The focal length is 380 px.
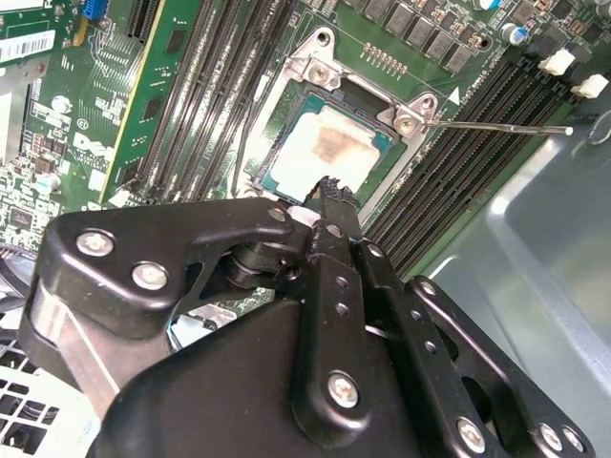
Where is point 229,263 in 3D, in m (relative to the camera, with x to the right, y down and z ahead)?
(-0.021, 0.010, 0.108)

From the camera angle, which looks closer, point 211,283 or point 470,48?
point 211,283

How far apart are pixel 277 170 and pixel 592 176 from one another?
0.455 feet

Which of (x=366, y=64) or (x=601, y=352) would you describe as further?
(x=366, y=64)

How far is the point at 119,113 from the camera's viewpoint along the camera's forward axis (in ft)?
0.582

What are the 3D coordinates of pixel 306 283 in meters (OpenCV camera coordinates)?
(0.001, 0.014, 0.094)

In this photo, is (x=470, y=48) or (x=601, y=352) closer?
(x=601, y=352)

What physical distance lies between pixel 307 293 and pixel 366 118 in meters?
0.112

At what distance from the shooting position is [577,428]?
0.087m

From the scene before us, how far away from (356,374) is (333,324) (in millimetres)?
12

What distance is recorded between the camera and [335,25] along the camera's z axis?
6.15 inches

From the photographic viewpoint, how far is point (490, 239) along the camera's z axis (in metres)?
0.195

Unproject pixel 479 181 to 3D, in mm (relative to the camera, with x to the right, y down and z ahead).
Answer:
(91, -23, 194)

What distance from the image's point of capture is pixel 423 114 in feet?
0.581

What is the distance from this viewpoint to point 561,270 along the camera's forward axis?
0.504 feet

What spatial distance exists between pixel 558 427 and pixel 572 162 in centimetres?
13.3

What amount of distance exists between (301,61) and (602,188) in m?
0.136

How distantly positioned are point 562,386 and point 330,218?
0.337 ft

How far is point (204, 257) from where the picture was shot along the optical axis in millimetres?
91

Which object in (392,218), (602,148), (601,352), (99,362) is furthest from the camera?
(392,218)

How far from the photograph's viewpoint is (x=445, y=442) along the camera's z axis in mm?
62

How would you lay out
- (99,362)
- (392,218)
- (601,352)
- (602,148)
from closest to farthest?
(99,362) → (601,352) → (602,148) → (392,218)

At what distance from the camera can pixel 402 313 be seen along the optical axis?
0.094 meters
